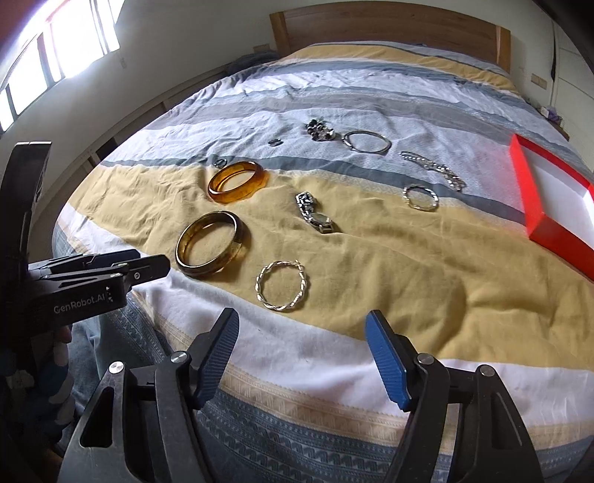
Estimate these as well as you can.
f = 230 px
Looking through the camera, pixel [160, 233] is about 24.1 cm away.
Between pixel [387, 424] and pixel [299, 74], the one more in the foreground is pixel [387, 424].
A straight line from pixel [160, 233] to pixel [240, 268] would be 13.7 cm long.
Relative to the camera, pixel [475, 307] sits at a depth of 13.9 cm.
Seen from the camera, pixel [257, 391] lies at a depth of 12.0 cm.
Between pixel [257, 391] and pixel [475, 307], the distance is 17.0 cm.
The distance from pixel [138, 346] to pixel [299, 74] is 97.7 cm.
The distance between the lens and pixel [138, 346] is 14.6 cm.
